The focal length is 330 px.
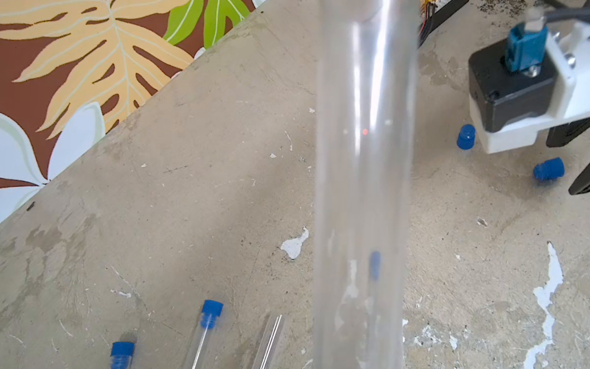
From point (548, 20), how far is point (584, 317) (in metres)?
0.20

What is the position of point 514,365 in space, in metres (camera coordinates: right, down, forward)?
(0.154, 0.119, 0.204)

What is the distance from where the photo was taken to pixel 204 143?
427mm

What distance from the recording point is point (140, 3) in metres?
0.48

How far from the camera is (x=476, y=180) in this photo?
290 mm

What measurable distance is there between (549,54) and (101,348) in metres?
0.39

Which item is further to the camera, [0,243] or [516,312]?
[0,243]

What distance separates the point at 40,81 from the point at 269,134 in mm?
268

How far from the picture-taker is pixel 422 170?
31.4cm

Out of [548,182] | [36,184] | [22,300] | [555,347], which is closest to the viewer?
[555,347]

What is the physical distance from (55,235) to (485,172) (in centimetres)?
46.2

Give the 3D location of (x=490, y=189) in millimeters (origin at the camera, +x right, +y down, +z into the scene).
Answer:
(178, 4, 280)

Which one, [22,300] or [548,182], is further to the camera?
[22,300]

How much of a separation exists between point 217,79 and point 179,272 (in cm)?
26.5

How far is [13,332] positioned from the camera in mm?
355

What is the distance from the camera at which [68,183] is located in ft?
1.50

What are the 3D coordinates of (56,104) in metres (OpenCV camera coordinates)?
(-0.282, -0.087, 0.463)

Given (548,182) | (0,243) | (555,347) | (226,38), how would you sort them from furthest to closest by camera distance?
(226,38) > (0,243) > (548,182) > (555,347)

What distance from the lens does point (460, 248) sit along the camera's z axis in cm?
26.0

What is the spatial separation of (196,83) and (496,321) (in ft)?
1.48

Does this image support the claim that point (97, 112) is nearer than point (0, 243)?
No

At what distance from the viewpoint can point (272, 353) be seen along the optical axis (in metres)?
0.26

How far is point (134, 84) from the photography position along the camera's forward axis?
0.51 m
